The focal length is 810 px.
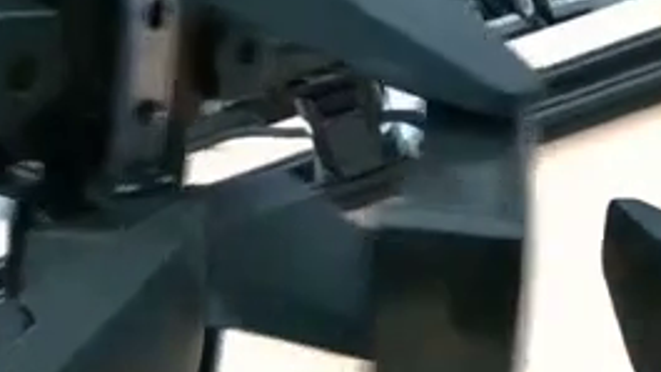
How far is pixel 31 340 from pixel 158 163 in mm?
101

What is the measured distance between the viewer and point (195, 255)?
9.6 cm

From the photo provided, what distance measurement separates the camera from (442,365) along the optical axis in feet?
0.268

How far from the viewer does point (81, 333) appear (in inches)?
2.73

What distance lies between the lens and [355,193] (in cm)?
53.0

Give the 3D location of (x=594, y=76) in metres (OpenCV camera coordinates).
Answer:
(0.183, -0.077, 0.550)

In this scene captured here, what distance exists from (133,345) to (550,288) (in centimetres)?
35.8

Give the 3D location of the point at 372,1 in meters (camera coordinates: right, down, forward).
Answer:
(0.006, -0.024, 0.104)

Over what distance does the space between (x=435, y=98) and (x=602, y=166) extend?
408mm

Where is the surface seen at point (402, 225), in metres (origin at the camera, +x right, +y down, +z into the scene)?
(0.007, 0.004, 0.078)

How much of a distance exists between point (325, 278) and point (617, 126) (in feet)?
1.423

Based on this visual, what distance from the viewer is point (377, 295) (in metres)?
0.081

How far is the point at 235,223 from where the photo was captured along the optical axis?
13.9 cm

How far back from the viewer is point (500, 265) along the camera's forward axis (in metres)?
0.077

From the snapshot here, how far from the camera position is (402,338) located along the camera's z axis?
3.20 inches

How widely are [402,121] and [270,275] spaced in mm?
410

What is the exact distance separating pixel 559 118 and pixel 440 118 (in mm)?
443

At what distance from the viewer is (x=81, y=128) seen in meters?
0.157
